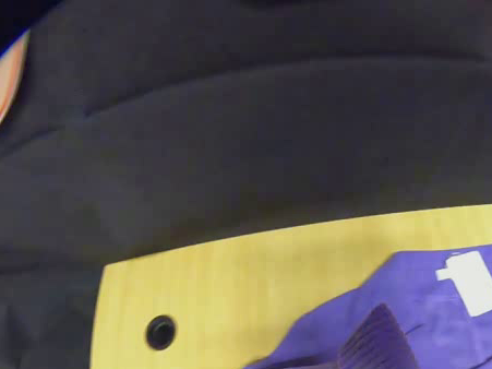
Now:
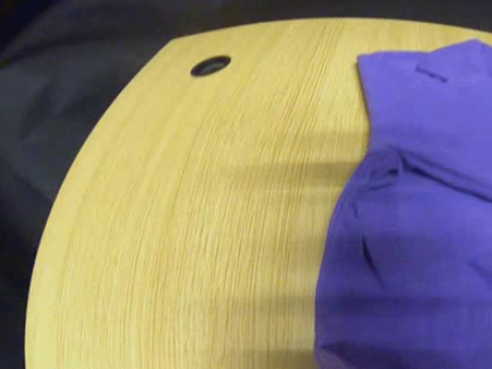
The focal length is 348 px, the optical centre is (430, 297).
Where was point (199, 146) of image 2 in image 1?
out of view
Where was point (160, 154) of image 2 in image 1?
out of view
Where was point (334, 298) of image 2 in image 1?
out of view
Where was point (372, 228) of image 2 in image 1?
out of view
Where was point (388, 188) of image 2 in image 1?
out of view
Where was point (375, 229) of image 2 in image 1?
out of view
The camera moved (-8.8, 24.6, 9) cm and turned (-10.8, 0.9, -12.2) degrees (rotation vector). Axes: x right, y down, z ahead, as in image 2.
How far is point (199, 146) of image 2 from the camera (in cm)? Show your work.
In image 1: out of view, so can't triangulate
Depth by eye ≈ 26.5 cm
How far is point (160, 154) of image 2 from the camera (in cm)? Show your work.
In image 1: out of view, so can't triangulate
Depth by eye ≈ 25.4 cm
